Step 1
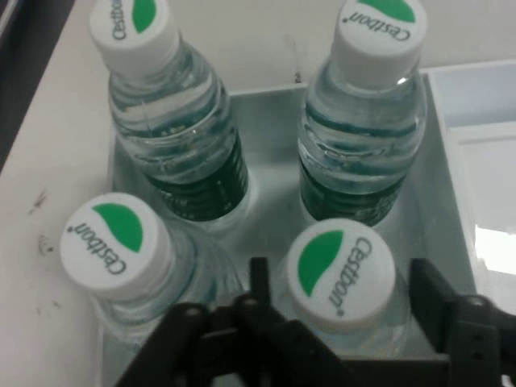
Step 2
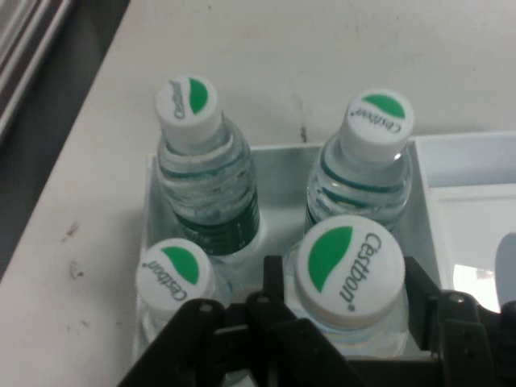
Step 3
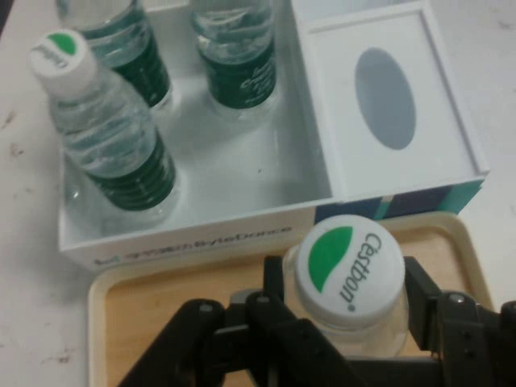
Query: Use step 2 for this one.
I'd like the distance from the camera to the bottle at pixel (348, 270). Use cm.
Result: 15.6
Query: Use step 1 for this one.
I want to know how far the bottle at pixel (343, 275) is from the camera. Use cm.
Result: 15.2
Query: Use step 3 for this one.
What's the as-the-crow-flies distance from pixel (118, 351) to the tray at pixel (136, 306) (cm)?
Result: 3.5
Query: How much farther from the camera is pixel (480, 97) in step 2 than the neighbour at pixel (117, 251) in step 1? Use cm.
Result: 29.7
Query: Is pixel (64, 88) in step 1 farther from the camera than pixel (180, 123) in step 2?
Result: yep
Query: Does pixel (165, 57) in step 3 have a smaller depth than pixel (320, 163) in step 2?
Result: nope
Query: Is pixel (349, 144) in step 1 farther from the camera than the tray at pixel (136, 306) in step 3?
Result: nope
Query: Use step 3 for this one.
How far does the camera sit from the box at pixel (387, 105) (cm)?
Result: 36.0
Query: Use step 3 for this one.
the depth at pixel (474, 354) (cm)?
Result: 10.4
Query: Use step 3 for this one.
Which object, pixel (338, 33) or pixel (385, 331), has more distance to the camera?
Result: pixel (338, 33)
